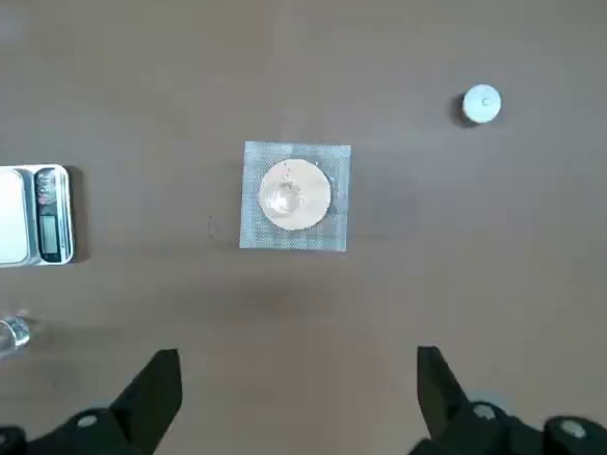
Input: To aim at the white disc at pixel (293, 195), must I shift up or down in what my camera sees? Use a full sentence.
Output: Per the wrist feed, pointing the jaws at the white disc at pixel (293, 195) needs a move up.
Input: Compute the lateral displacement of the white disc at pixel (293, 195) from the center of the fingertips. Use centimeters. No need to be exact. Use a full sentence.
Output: The arm's lateral step to align the jaws with the white disc at pixel (293, 195) is 3 cm to the left.
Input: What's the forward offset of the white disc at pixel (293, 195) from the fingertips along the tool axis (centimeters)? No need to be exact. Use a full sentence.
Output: Depth-wise, along the approach, the white disc at pixel (293, 195) lies in front of the fingers by 32 cm.
